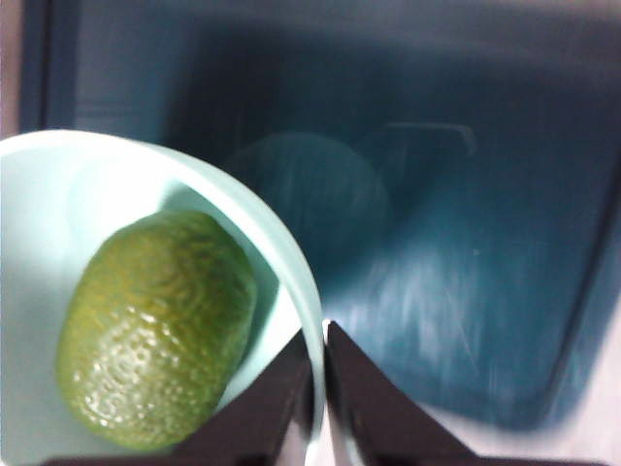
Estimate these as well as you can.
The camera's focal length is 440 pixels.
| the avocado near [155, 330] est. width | 0.05 m |
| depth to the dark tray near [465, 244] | 0.17 m |
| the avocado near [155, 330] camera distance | 0.11 m |
